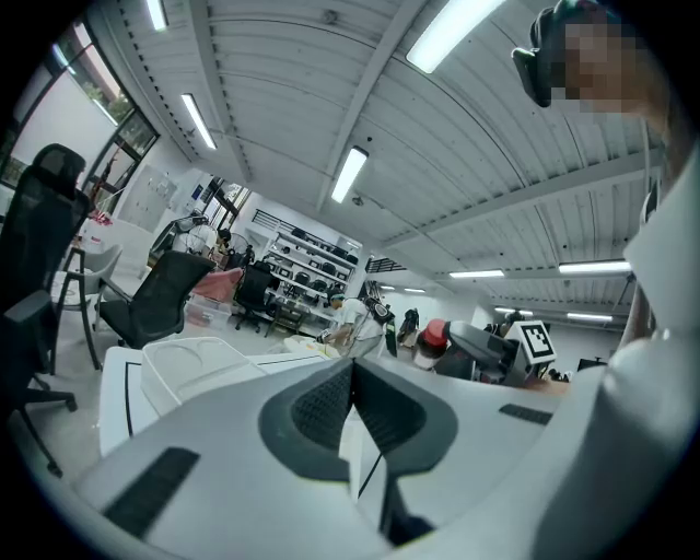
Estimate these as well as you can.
Point (x=335, y=132): less than 100 cm from camera? Return a boolean.

False

Let me know the depth of point (x=488, y=188). [centimetres]

~152 cm

How far does the camera sit from point (x=272, y=316) in centimetres?

~285 cm

Guess how far point (x=435, y=315) is from the lens. [centimetres]

~517 cm

Would you say point (x=258, y=346) or point (x=316, y=232) is farther from the camera?

Point (x=316, y=232)

Between point (x=488, y=188) and point (x=335, y=132), what's the distance in centimetres?

~200 cm

